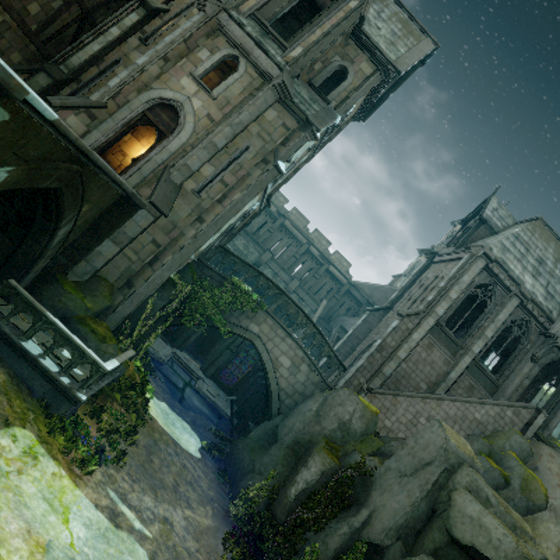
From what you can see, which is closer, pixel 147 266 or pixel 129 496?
pixel 129 496

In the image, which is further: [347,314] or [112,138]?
[347,314]

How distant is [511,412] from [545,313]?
7.02 metres

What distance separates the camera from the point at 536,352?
26238 millimetres

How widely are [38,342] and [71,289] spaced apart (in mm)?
2765

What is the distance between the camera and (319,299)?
145 feet

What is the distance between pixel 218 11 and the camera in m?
18.1

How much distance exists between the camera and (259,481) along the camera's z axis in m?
19.5

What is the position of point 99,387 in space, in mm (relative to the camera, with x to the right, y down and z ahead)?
(-5446, 3264, 15094)

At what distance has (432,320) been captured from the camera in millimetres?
25484

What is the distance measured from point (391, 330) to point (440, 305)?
3.28 meters

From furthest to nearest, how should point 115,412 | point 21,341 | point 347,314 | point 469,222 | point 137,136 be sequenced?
point 347,314 → point 469,222 → point 137,136 → point 115,412 → point 21,341

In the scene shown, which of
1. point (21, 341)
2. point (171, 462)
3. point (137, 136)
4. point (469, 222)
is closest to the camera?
point (21, 341)

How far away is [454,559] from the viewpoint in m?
14.0

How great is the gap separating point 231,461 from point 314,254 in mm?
25321

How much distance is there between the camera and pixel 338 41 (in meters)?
20.4

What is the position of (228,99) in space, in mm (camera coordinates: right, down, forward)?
(-2027, -7531, 18508)

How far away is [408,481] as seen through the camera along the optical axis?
53.8 ft

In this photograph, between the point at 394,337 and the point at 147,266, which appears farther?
the point at 394,337

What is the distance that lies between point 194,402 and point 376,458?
15.3 m

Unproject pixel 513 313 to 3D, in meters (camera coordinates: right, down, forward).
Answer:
(14.85, 2.09, 26.74)

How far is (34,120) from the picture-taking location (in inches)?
349

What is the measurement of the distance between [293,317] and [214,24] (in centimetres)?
1506
